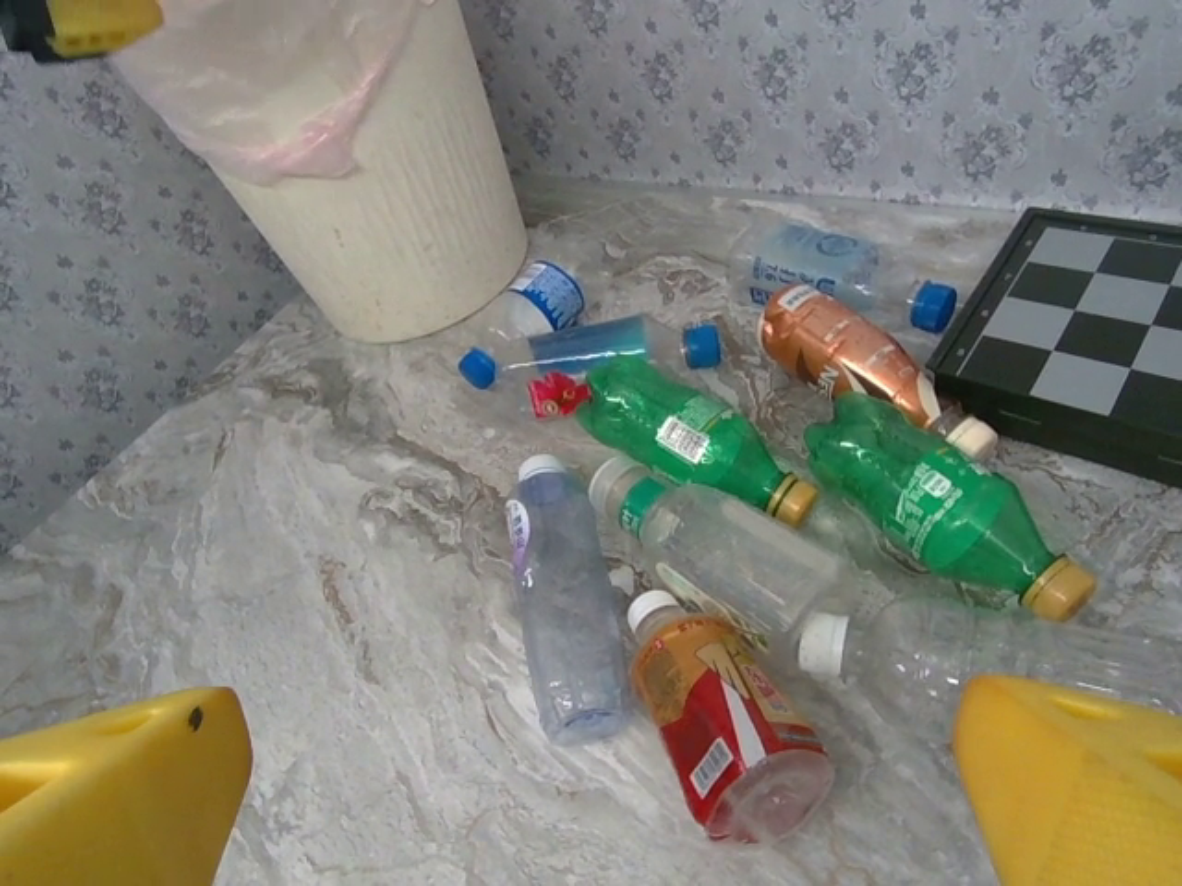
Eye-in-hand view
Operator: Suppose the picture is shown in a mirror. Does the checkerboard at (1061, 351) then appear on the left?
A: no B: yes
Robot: B
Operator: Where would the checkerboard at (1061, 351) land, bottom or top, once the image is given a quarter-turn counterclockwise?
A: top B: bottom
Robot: A
